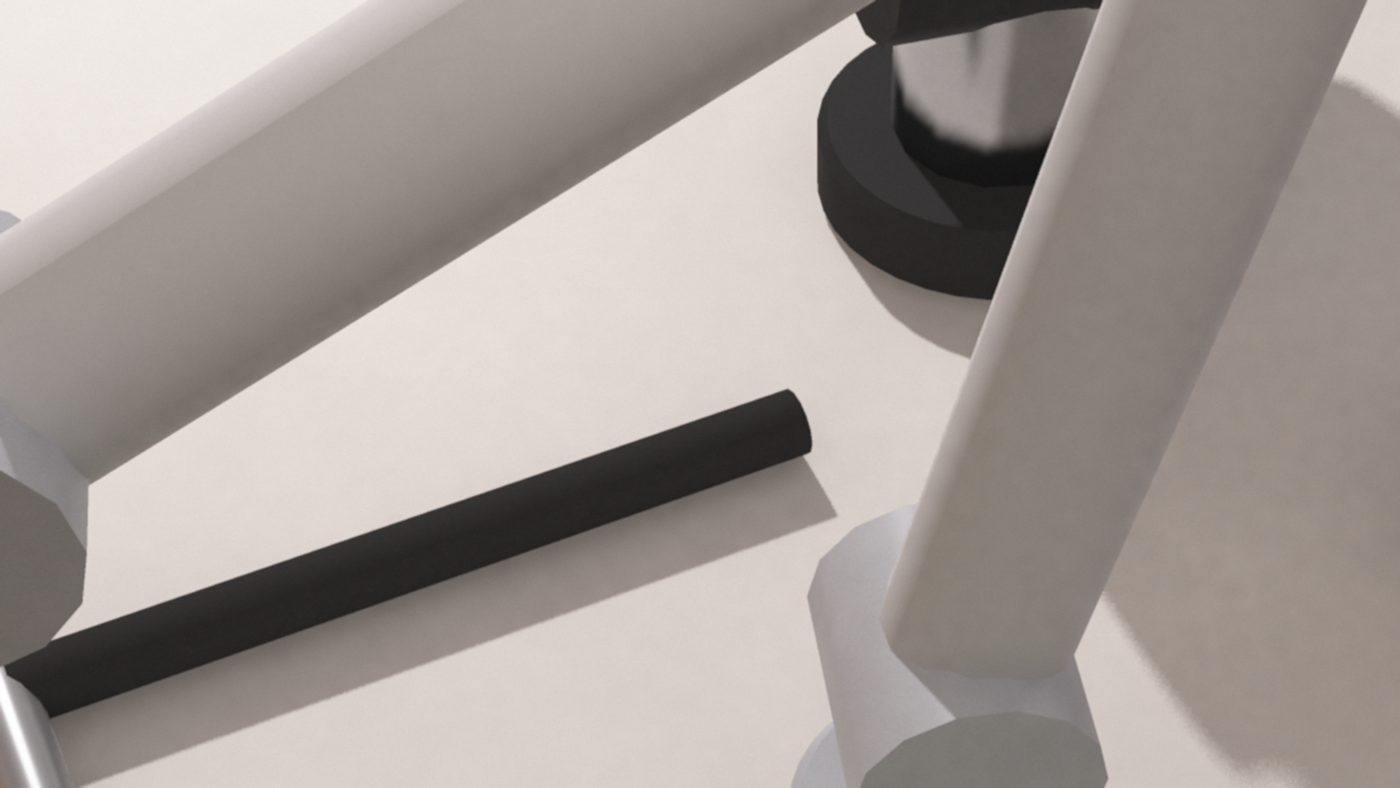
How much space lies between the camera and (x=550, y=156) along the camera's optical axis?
0.595 meters

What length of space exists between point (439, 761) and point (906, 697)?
20.5cm

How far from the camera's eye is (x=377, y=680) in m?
0.960

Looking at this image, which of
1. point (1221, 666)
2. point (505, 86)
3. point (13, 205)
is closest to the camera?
point (505, 86)

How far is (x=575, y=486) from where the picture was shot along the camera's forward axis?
38.87 inches

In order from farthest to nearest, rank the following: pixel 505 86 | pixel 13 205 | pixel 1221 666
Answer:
pixel 13 205, pixel 1221 666, pixel 505 86

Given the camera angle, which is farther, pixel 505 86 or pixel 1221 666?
pixel 1221 666

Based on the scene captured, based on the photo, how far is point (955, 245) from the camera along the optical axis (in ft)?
3.482

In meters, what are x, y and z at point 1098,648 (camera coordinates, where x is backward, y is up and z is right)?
(-0.962, -0.086, 0.135)

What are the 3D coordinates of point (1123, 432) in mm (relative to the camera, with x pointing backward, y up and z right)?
(-725, -10, 108)

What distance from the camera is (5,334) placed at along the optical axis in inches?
23.71

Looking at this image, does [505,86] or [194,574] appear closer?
[505,86]

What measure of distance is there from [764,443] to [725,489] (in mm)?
25

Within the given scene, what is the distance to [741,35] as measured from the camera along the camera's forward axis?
0.587 metres

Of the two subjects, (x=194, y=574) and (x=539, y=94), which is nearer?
(x=539, y=94)

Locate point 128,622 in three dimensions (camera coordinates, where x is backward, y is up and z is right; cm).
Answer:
(-94.8, -7.6, -19.1)

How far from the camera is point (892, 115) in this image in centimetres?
109.9

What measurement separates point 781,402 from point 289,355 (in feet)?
1.347

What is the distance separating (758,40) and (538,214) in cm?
53.9

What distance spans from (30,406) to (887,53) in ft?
1.934

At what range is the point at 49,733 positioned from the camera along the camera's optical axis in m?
0.923

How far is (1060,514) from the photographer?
2.448 feet

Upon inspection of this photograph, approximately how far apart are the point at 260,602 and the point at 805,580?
0.187 m
